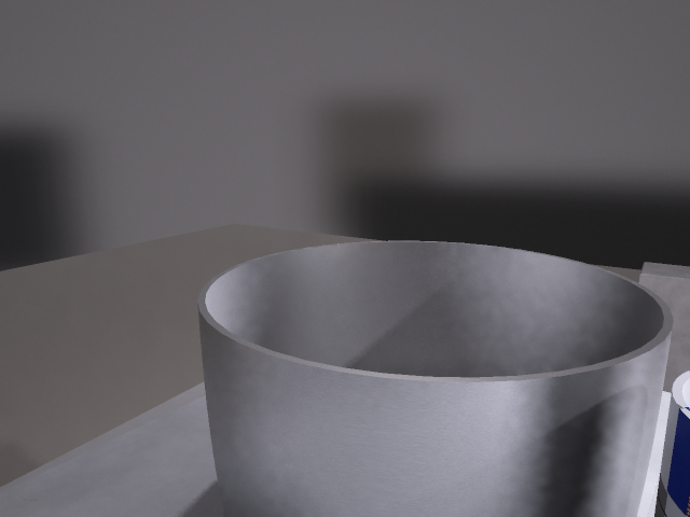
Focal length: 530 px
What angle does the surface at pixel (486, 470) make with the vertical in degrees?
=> 1°
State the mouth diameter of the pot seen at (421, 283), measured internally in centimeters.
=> 25 centimeters
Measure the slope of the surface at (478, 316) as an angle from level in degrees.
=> 88°
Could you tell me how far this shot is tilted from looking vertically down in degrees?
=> 77°
